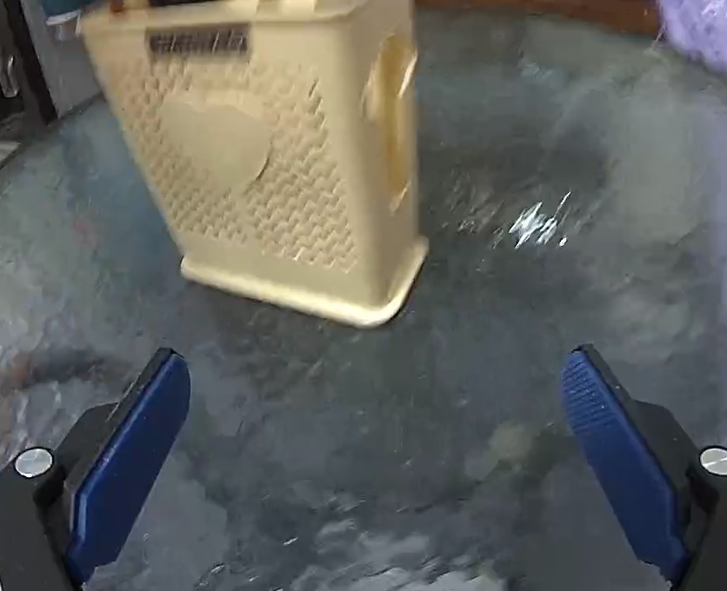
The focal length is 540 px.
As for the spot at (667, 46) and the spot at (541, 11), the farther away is the spot at (541, 11).
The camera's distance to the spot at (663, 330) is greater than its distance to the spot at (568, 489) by 42 millimetres.
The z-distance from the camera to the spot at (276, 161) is 205 millimetres.
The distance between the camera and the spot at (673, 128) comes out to 351 millimetres.
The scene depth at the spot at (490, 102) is 403 millimetres.
